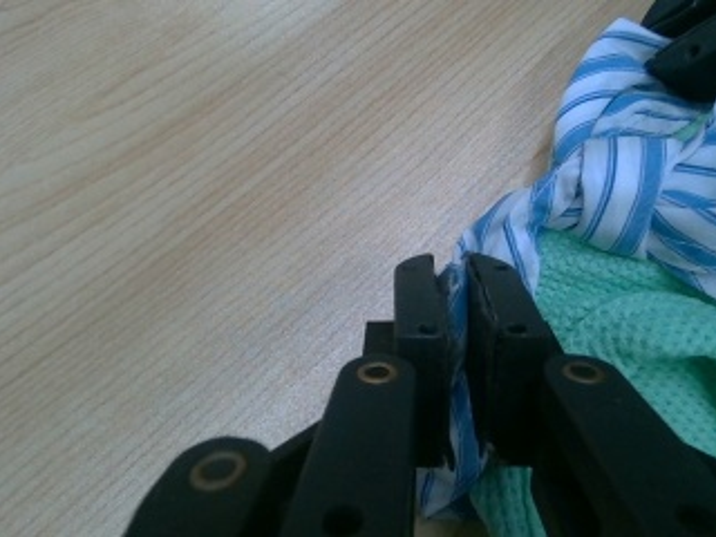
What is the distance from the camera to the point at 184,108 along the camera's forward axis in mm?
138

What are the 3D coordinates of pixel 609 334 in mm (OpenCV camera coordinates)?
(49, 13, 90)

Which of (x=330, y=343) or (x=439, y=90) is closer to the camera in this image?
(x=330, y=343)

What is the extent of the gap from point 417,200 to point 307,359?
4.8 centimetres

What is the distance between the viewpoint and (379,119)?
0.133 metres

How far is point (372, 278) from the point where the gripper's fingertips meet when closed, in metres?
0.018

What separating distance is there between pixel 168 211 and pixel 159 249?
10mm

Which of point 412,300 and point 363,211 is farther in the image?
point 363,211

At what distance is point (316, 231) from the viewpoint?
12.4 cm

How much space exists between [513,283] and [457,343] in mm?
17

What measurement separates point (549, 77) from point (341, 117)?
6.1cm

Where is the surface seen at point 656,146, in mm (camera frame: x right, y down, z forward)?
(62, -26, 96)

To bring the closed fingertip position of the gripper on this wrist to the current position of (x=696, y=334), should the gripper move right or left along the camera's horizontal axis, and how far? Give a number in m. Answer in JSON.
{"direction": "right", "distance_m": 0.044}

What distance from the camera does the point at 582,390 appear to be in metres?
0.062

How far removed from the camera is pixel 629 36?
0.344ft

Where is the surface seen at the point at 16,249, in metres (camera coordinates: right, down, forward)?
(-0.084, -0.005, 0.127)

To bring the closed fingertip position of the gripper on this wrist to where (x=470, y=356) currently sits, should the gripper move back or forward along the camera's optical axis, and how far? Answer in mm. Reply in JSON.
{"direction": "back", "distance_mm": 26}

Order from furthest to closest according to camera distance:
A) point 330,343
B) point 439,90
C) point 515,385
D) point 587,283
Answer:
point 439,90
point 330,343
point 587,283
point 515,385

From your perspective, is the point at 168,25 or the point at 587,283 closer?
the point at 587,283

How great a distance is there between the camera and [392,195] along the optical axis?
0.413 ft

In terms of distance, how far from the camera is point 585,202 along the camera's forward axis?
0.303ft

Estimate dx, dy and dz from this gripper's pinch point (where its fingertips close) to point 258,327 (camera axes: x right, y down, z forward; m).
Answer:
(-0.043, 0.006, 0.005)

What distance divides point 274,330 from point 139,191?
0.171ft

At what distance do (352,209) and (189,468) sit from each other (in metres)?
0.079

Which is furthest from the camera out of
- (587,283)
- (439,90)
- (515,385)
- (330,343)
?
(439,90)

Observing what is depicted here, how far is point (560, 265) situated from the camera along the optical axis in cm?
9.6

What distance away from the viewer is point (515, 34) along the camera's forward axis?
140 millimetres
